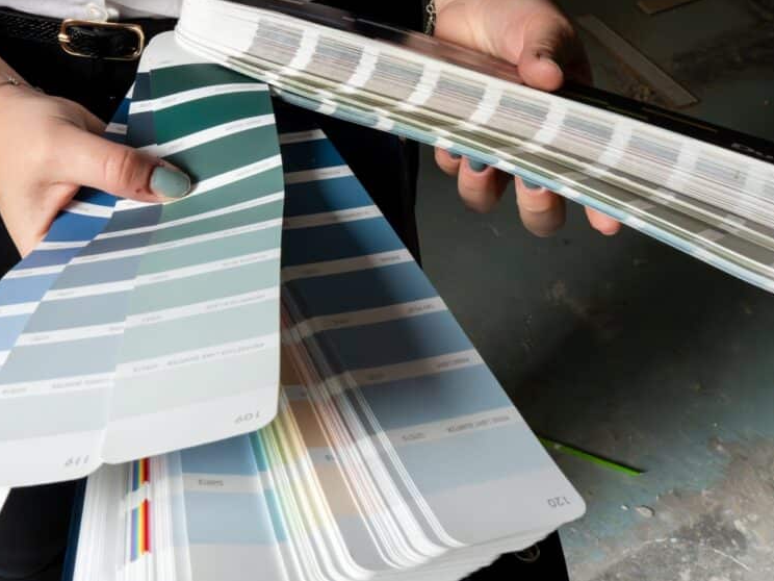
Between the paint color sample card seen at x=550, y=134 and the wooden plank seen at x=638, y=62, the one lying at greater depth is the wooden plank.
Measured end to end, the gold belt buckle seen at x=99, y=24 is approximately 3.9 centimeters.
